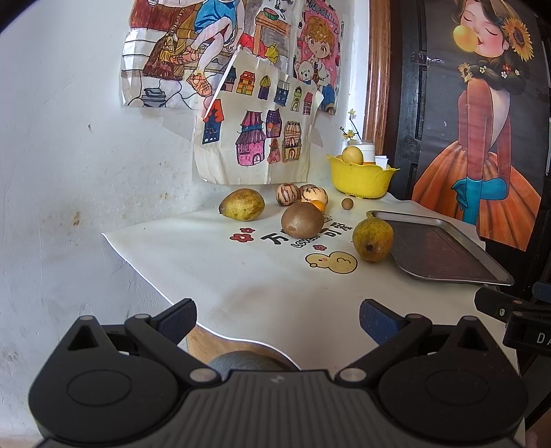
Input: I'm trying to figure out how much farther back the spot at pixel (399,309) is than the spot at pixel (174,352). Any idea? I need it in millimeters.
Output: 151
Input: What distance separates the spot at pixel (143,157) from the camera? I need it in millimeters.
Output: 321
Input: Does the camera see the spot at pixel (275,93) from a shorter distance than the spot at pixel (436,171)? Reply YES or NO.
Output: YES
Input: How far off is the spot at pixel (372,97) from whoever took this picture? I need it in millimeters.
Output: 699
